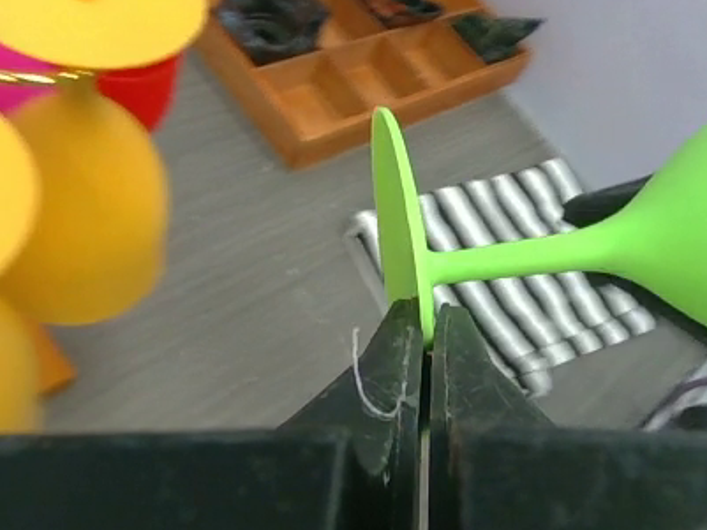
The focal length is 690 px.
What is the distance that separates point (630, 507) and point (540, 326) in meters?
0.630

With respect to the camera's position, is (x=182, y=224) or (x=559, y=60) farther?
(x=559, y=60)

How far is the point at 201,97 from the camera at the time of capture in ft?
2.189

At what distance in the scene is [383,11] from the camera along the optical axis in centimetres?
72.9

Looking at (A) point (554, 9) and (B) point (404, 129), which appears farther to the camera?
(A) point (554, 9)

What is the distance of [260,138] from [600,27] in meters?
0.405

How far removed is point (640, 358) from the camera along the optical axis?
666mm

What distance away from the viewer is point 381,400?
9.2 centimetres

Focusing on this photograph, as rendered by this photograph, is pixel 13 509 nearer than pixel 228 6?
Yes

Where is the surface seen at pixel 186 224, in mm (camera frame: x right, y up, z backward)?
(-137, 34, -592)

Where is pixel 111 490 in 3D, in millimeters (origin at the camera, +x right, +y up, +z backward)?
(-11, -11, -35)

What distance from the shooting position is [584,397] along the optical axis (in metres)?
0.621

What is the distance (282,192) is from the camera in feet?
2.097

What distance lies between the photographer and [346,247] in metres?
0.628

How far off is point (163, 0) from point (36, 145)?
7.9 cm

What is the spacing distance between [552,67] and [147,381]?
588mm

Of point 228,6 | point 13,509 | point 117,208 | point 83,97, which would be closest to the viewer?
point 13,509

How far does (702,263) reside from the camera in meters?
0.145

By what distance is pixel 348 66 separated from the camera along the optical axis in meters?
0.735

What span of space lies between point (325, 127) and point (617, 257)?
0.501 m

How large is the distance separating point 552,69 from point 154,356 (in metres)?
0.572

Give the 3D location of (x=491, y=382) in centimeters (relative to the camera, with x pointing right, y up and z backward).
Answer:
(2.0, -1.7, -9.8)

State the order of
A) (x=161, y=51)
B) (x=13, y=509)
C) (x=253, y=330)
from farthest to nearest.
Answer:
(x=253, y=330) → (x=161, y=51) → (x=13, y=509)
